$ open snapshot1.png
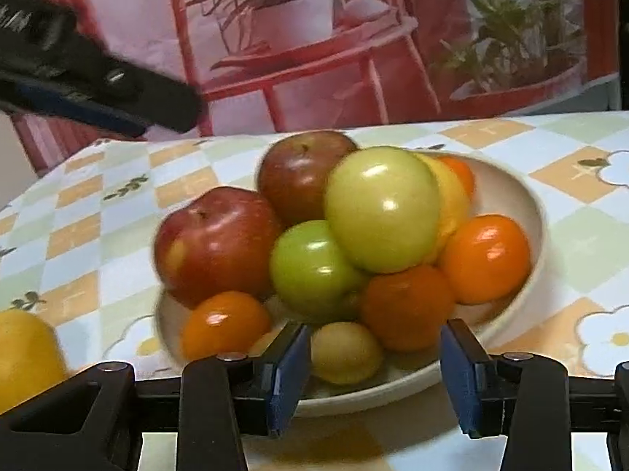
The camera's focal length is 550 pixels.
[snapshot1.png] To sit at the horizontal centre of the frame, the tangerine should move left.
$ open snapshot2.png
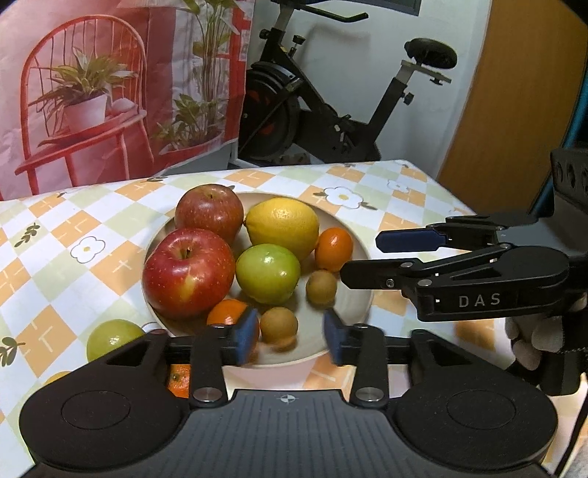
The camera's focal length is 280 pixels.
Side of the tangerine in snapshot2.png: left.
